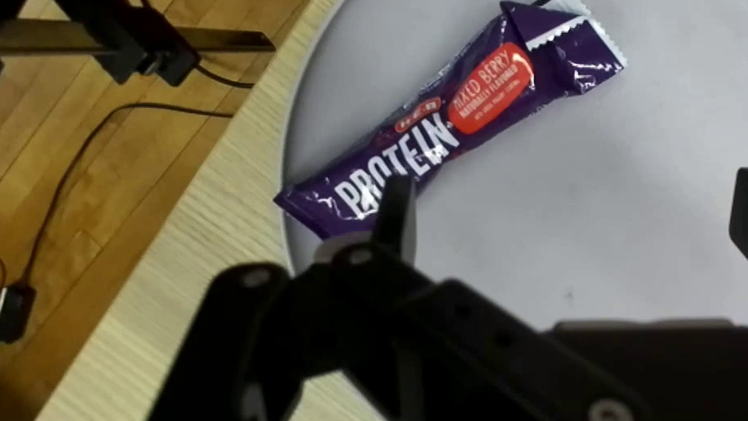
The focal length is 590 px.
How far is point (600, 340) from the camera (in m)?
0.10
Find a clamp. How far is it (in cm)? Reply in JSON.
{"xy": [136, 41], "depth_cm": 28.7}
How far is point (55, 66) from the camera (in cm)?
108.8
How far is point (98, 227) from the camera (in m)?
1.12
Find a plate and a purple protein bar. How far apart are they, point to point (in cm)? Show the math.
Plate: pixel (709, 86), depth: about 23.9 cm
Purple protein bar: pixel (465, 110), depth: about 22.5 cm
Gap in the image plane: about 9.9 cm
Depth gap = 23.9 - 22.5 = 1.4 cm
Distance = sqrt(gap in the image plane^2 + depth gap^2) = sqrt(9.9^2 + 1.4^2) = 10.0 cm
